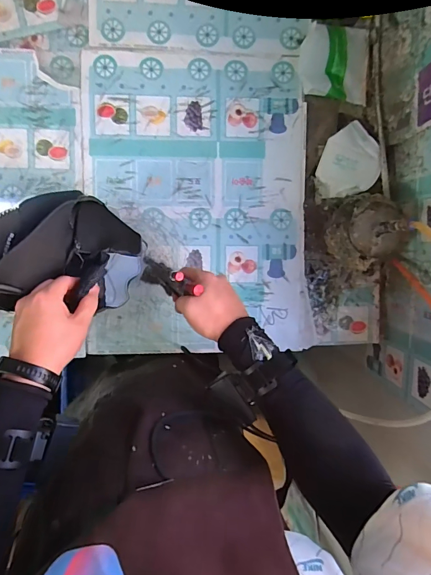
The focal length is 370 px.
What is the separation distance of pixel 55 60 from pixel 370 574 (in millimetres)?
818

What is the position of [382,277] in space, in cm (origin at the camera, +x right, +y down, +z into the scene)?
(32.4, -1.9, 71.1)

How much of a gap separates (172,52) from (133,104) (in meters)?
0.12

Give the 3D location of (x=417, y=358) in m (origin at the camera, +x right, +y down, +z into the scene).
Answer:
(0.337, 0.118, 0.610)

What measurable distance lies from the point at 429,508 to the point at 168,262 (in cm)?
50.8

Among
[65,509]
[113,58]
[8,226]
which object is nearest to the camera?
[65,509]

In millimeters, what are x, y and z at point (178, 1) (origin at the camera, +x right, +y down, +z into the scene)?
(-65, -502, 644)

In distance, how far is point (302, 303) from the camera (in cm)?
68.6

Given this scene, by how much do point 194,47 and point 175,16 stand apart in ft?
0.20

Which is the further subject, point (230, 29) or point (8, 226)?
point (230, 29)

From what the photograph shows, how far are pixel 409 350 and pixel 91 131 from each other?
2.205ft

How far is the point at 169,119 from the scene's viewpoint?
648mm

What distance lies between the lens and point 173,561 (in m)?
0.24

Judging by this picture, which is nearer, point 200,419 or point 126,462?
point 126,462

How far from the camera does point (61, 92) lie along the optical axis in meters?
0.64

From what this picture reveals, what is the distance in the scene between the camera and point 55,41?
639mm

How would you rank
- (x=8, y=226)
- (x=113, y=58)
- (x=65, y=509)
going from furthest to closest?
1. (x=113, y=58)
2. (x=8, y=226)
3. (x=65, y=509)

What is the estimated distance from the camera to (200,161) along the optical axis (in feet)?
2.16

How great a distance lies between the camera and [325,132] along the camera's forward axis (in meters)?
0.67

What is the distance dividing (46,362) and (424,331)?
22.02 inches

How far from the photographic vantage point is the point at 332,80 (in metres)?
0.64

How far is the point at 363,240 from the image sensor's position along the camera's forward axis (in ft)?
1.84

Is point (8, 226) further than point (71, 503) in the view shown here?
Yes
